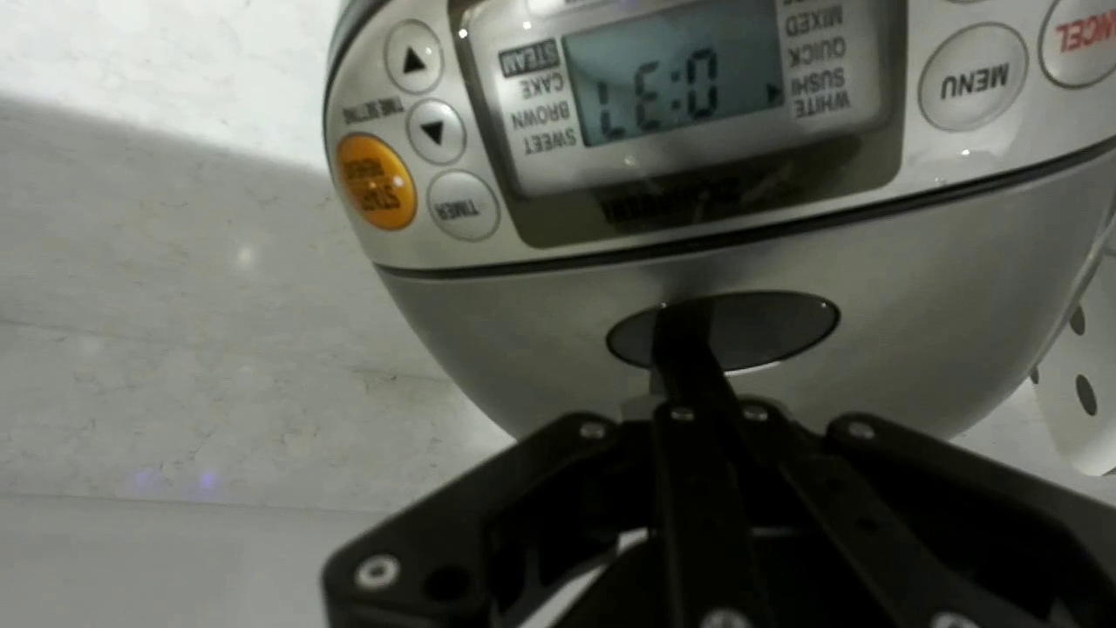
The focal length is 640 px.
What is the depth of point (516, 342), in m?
0.184
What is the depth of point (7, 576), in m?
0.541
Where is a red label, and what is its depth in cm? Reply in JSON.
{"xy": [1086, 31], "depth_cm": 12.0}
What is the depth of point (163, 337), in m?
0.637
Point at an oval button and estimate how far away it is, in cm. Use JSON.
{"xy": [373, 173], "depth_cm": 15.8}
